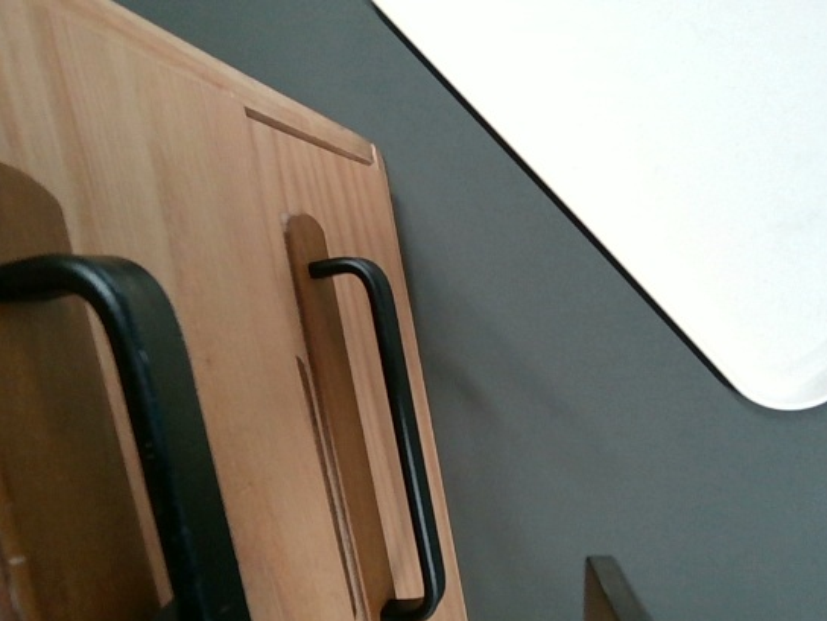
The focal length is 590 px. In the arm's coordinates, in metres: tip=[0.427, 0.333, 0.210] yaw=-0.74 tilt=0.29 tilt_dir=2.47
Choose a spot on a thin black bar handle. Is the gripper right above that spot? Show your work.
Thin black bar handle: pixel (400, 609)
Going straight down, the gripper lands at: (531, 396)
Gap right in the picture ~ -0.040 m
Gap up in the picture ~ -0.075 m
Picture right, in the arm's axes = (cos(yaw), sin(yaw)) = (cos(-0.74), sin(-0.74)) = (0.738, -0.674)
Picture up, in the arm's axes = (-sin(yaw), cos(yaw)) = (0.674, 0.738)
Move = gap right * picture right + gap up * picture up = -0.040 * (0.738, -0.674) + (-0.075) * (0.674, 0.738) = (-0.080, -0.028) m
Goal = tip + move = (0.427, 0.333) + (-0.080, -0.028) = (0.347, 0.305) m
Distance to move = sqrt((-0.080)**2 + (-0.028)**2) = 0.085 m
Lined up (within 0.02 m)? 0.085 >= 0.02, so no
